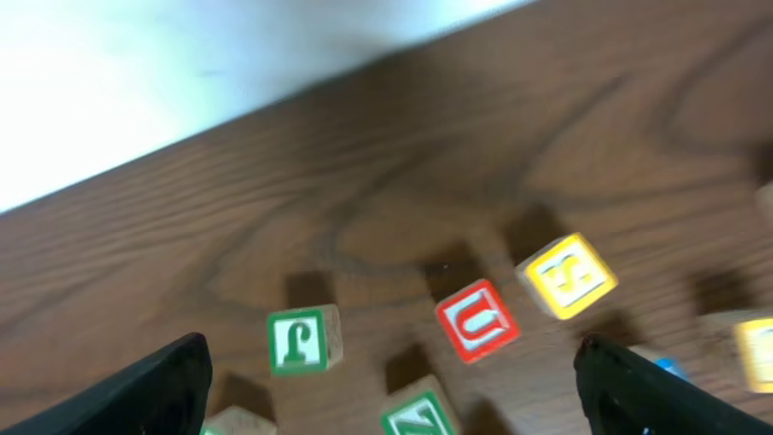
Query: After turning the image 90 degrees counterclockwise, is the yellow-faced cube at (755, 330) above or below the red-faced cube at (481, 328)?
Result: above
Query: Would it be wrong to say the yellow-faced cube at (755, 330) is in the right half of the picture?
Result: no
